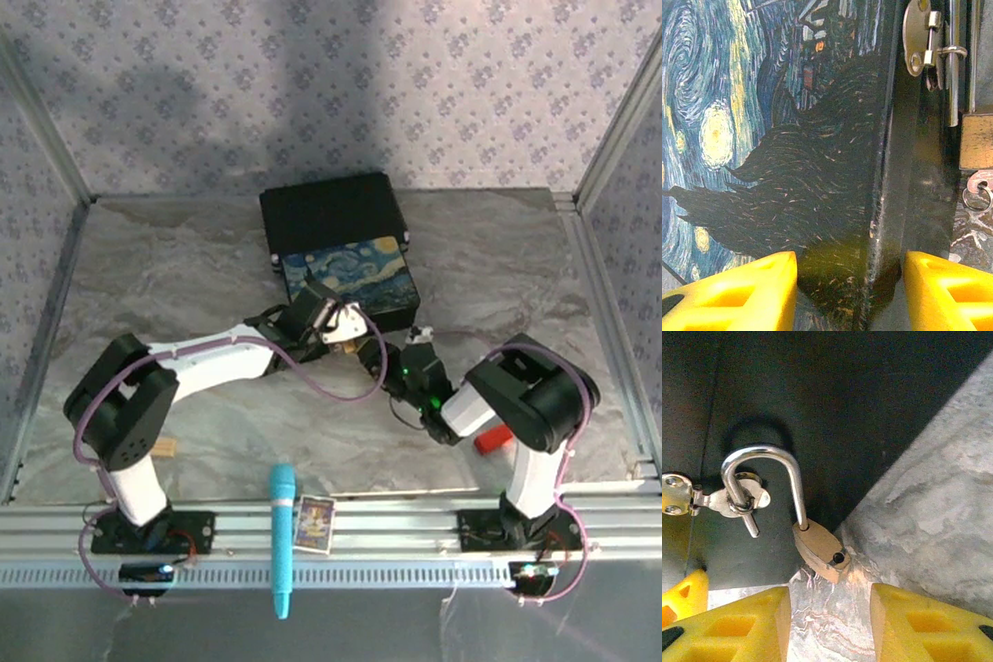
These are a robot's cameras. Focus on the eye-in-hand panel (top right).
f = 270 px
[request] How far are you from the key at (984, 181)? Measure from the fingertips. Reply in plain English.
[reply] Measured at the fingertips, my distance to the key at (984, 181) is 8.3 cm.
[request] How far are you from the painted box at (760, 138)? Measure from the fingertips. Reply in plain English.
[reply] Measured at the fingertips, my distance to the painted box at (760, 138) is 5.9 cm.
